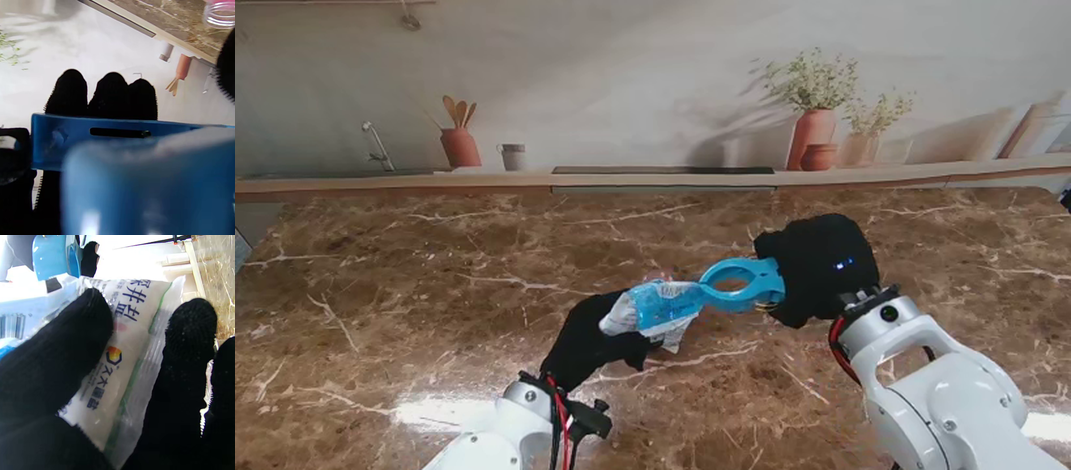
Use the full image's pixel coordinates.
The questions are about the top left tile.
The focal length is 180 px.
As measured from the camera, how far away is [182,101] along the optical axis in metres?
0.84

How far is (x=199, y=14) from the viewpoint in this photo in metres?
0.45

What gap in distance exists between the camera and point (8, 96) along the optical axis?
20.17 inches

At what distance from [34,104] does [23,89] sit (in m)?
0.05

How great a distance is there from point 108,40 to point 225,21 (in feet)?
1.49

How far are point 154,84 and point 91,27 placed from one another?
13.06 inches

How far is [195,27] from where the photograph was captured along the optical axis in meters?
0.52

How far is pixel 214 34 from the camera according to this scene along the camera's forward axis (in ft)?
1.74

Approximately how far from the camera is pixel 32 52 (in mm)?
515

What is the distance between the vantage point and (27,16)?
485mm

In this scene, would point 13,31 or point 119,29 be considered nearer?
point 13,31

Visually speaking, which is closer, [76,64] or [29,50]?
[29,50]

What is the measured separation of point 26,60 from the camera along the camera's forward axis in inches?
20.15

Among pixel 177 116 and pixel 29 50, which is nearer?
pixel 29 50

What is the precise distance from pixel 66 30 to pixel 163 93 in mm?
456

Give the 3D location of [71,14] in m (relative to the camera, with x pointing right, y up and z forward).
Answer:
(-0.143, 0.321, 0.541)

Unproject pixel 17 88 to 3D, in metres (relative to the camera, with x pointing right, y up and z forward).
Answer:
(-0.305, 0.090, 0.519)

